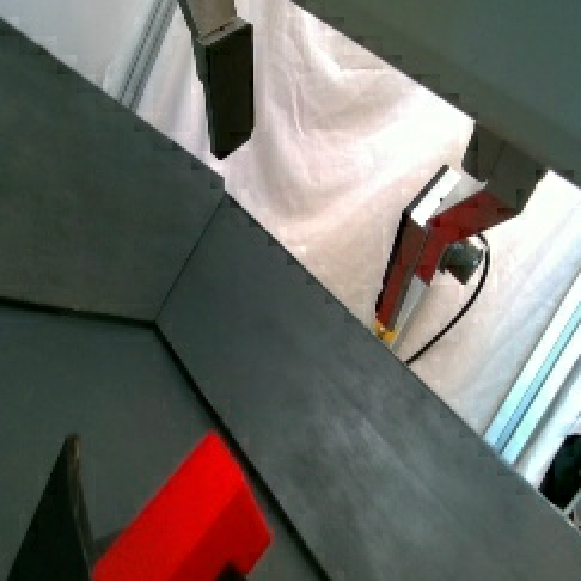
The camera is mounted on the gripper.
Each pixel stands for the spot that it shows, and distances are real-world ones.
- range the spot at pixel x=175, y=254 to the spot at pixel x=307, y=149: 31 centimetres
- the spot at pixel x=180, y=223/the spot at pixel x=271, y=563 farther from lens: the spot at pixel x=180, y=223
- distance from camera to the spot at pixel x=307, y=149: 71 centimetres
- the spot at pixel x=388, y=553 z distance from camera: 35 centimetres
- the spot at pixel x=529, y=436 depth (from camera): 44 centimetres
